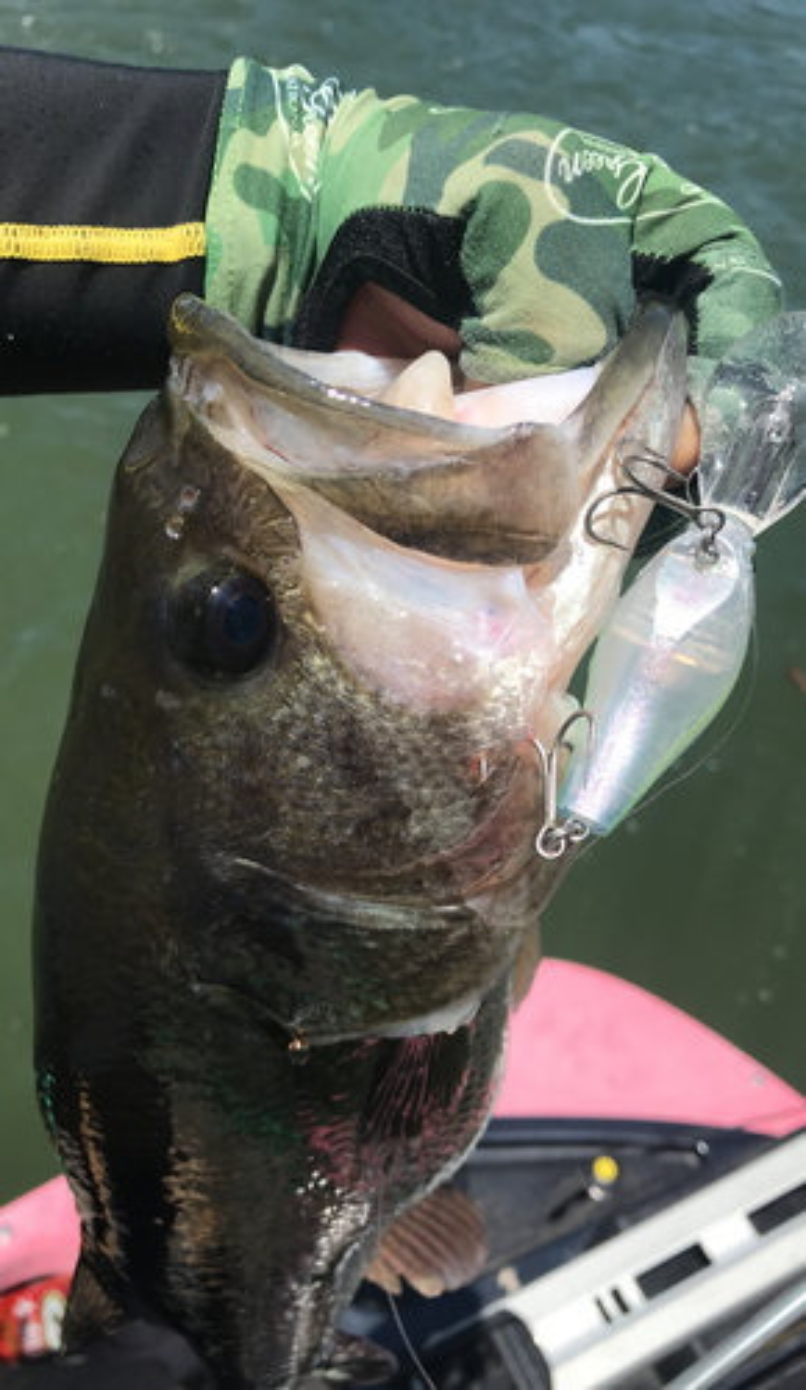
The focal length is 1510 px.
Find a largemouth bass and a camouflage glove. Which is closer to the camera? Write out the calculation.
Largemouth bass: at (312, 824), depth ≈ 30.8 cm
Camouflage glove: at (462, 226), depth ≈ 38.9 cm
Depths: 30.8 < 38.9
Closer to the camera: largemouth bass
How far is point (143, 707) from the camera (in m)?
0.316
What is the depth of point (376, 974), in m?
0.326
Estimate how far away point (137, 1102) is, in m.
0.363
